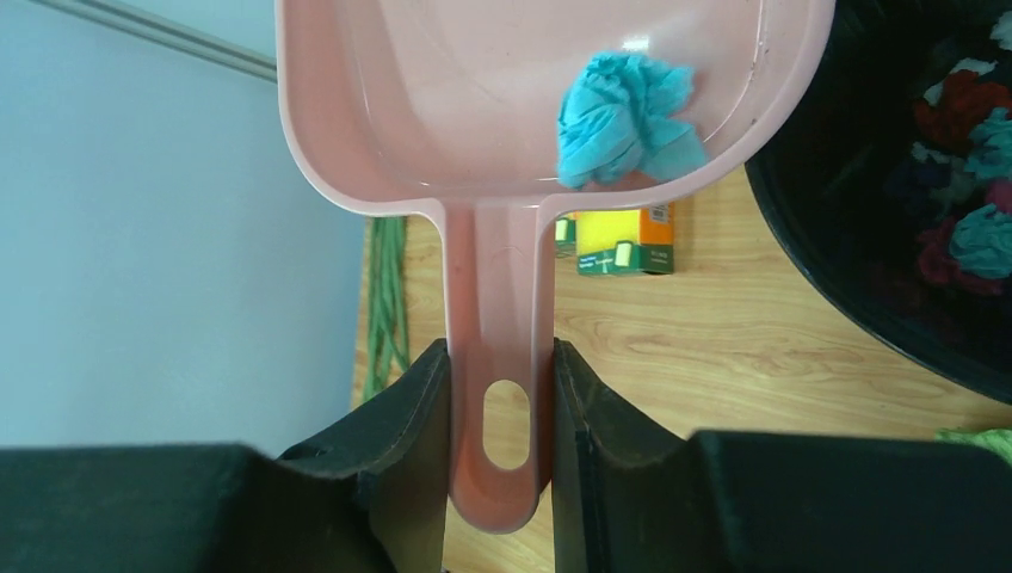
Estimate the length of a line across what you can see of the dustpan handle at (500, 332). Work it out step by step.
Real size ≈ 7.7 cm
Edge pixels: (496, 207), (508, 531)
Size in the image = sqrt((508 - 496)^2 + (531 - 207)^2) = 324 px
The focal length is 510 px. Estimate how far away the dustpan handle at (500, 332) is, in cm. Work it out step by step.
Depth = focal length * real size / size in the image = 510 * 7.7 / 324 = 12.1 cm
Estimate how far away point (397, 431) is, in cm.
7.9
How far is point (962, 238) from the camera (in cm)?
25.5
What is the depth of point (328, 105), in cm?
15.0
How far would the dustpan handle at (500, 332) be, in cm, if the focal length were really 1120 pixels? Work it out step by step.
Depth = focal length * real size / size in the image = 1120 * 7.7 / 324 = 26.6 cm
